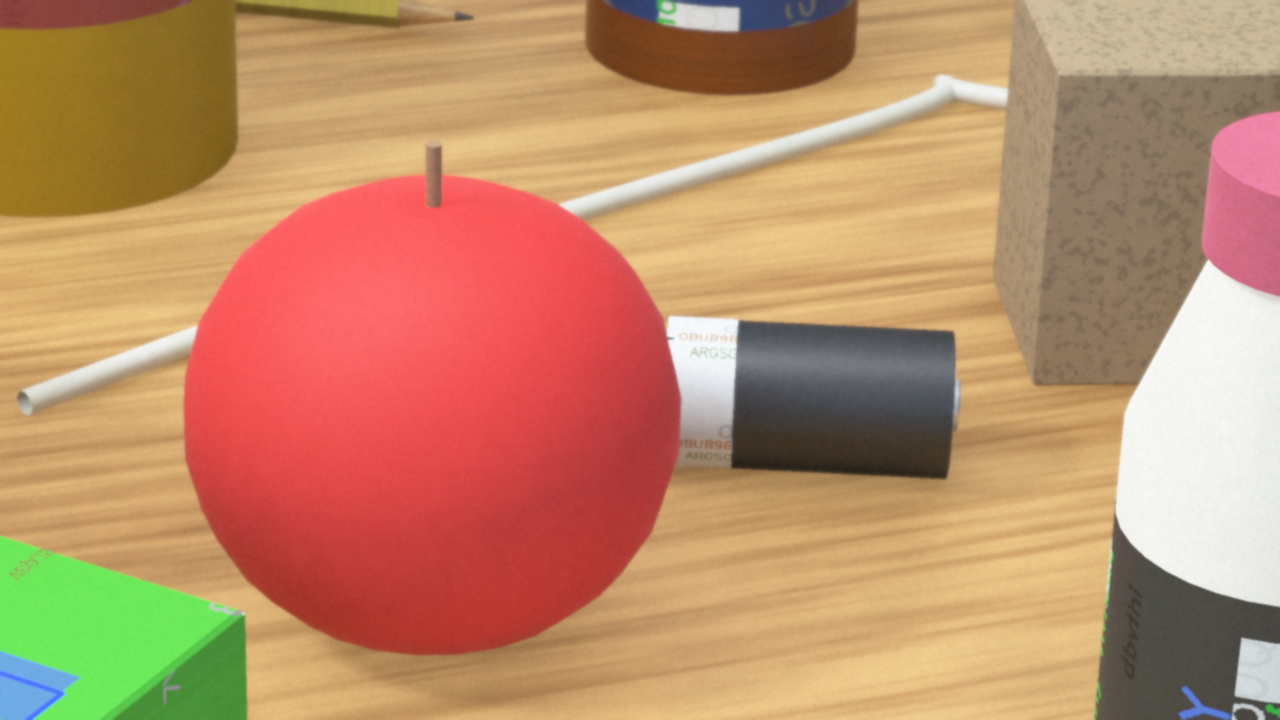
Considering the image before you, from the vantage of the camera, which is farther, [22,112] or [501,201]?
[22,112]

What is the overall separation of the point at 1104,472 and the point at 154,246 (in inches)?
7.68

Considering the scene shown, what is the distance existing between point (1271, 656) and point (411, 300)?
150 millimetres

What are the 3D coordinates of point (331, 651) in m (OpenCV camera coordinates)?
(-0.049, 0.046, 0.591)

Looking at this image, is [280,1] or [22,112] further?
[280,1]

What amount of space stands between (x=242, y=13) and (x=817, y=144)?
0.476ft

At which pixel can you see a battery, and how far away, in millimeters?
(815,397), 633 millimeters

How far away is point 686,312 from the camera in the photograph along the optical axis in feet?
2.31

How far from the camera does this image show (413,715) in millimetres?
574

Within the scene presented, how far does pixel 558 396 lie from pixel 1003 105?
0.869ft

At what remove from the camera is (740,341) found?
63.7 centimetres

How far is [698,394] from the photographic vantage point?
63.3 cm

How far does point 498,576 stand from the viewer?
558 millimetres

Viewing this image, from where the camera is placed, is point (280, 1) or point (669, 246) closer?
point (669, 246)

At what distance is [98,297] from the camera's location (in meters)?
0.70

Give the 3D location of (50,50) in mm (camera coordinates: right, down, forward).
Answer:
(-114, -60, 718)

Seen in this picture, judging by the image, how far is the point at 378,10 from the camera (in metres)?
0.82

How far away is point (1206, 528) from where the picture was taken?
462 mm
